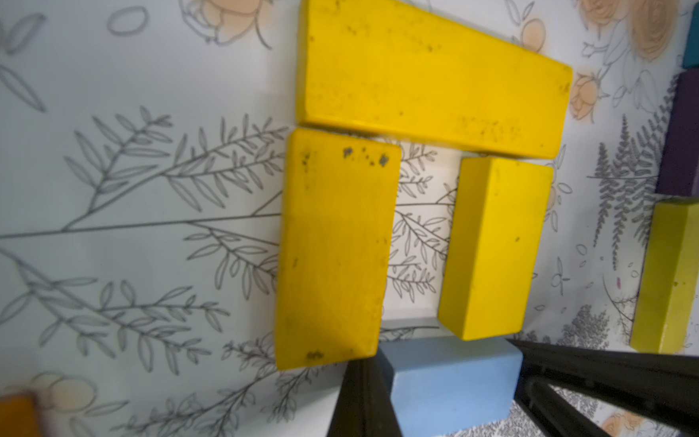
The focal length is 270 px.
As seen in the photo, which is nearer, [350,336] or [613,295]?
[350,336]

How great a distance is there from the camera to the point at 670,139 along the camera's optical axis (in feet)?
0.45

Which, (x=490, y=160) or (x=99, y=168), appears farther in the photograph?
(x=490, y=160)

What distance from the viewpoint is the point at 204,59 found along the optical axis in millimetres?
66

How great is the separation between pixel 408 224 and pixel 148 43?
0.08m

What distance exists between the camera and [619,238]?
0.14 m

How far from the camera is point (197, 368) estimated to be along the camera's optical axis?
7.9 centimetres

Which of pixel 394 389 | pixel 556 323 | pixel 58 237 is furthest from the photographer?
pixel 556 323

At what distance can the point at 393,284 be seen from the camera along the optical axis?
0.316ft

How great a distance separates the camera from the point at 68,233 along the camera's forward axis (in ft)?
0.21

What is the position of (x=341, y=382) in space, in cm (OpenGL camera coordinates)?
(-0.2, -4.5, -7.9)

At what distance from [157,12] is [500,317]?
13.0cm

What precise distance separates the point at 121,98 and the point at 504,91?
0.332 feet

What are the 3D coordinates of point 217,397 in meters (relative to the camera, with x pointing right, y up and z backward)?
(-0.039, -0.050, -0.082)

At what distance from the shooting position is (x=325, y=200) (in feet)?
0.22

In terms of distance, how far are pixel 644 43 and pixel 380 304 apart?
0.17 metres

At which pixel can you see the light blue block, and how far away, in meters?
[447, 383], 0.091 meters

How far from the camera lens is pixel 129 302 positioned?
0.07 meters
